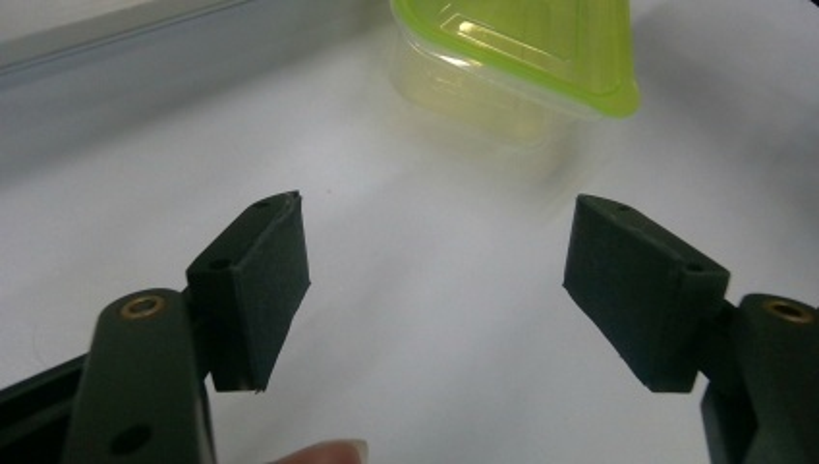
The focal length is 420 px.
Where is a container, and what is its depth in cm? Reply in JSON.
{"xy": [516, 64], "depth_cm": 16.6}
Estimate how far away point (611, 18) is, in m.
0.20
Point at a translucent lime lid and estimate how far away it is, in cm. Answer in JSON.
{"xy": [559, 60], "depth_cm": 18.0}
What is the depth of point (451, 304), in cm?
17.2
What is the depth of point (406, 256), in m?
0.17
